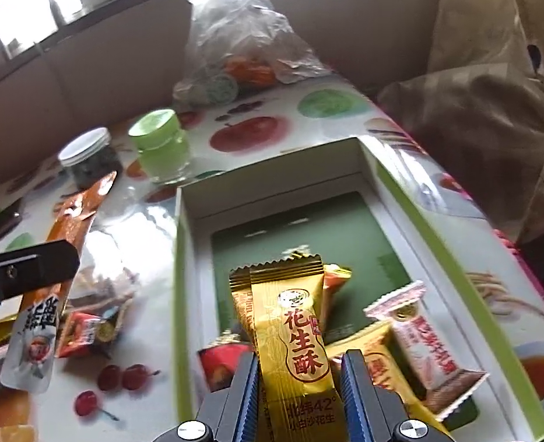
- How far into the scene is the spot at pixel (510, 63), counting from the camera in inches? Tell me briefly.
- I'd estimate 18.1 in.
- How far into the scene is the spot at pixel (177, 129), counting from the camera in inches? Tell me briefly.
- I'd estimate 14.1 in.
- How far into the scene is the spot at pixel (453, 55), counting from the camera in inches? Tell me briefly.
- I'd estimate 21.9 in.
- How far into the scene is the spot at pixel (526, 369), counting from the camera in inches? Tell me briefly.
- I'd estimate 5.4 in.
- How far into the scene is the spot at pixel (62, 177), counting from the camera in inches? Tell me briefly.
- I'd estimate 19.4 in.
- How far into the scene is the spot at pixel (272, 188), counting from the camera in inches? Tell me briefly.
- I'd estimate 11.3 in.
